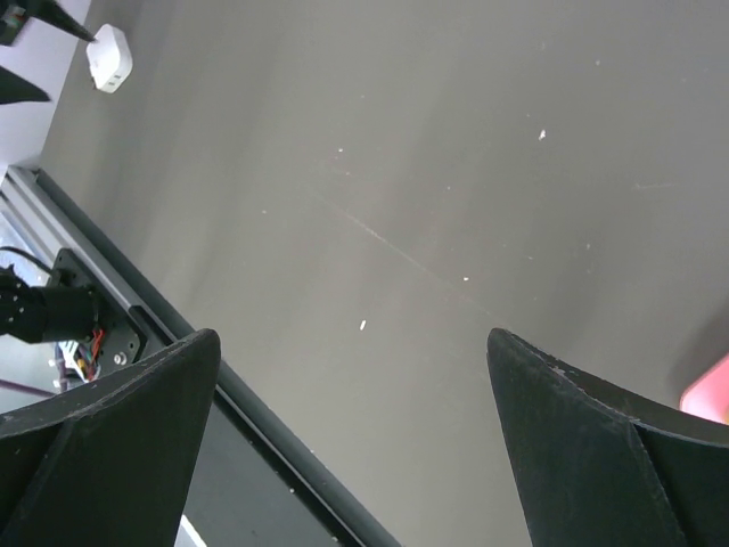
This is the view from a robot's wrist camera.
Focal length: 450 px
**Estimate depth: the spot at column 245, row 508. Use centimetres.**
40.3 centimetres

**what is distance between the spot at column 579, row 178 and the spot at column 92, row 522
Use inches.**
11.5 inches

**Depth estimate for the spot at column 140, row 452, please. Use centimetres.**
9.5 centimetres

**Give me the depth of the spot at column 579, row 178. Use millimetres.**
278 millimetres

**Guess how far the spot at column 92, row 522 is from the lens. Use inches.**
3.1 inches

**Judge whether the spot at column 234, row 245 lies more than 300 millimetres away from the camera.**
yes

